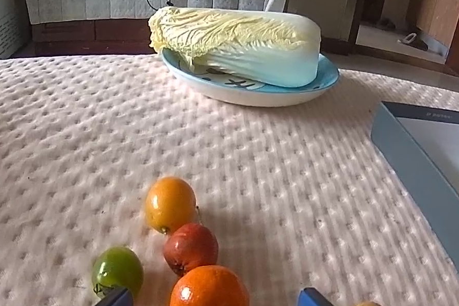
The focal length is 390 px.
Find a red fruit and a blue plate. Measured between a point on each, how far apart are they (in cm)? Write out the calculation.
Red fruit: pixel (190, 248), depth: about 20.3 cm
Blue plate: pixel (326, 81), depth: about 39.6 cm
Offset in the image plane: about 20.8 cm
Depth offset = 39.6 - 20.3 = 19.3 cm
Distance = sqrt(offset in the image plane^2 + depth offset^2) = sqrt(20.8^2 + 19.3^2) = 28.4 cm
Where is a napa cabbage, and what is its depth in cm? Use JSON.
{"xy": [238, 42], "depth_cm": 37.8}
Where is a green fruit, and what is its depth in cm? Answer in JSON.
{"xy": [117, 272], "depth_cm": 19.1}
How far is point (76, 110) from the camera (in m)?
0.354
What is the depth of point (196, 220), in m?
0.255
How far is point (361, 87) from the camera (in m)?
0.464
